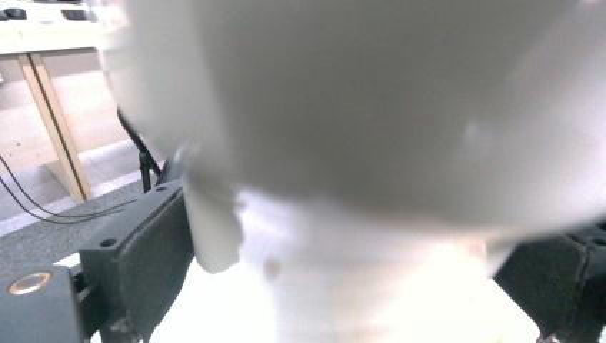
Given 8.5 ft, is the point at (107, 92) nearer the camera than that? (Y/N)
=> Y
Given 12 ft, is the point at (120, 192) nearer the camera than that? (Y/N)
=> Y
Given 10 ft, is the point at (52, 213) nearer the camera than that? (Y/N)
=> Y
Given 3 ft, is the point at (13, 99) nearer the camera than that? (Y/N)
=> N
Given 1.8 ft, is the point at (23, 159) nearer the camera than that? (Y/N)
=> N
Given 9.5 ft, is the point at (69, 115) nearer the camera than that? (Y/N)
=> Y
distance camera the point at (60, 93)
=> 4.0 ft, roughly.
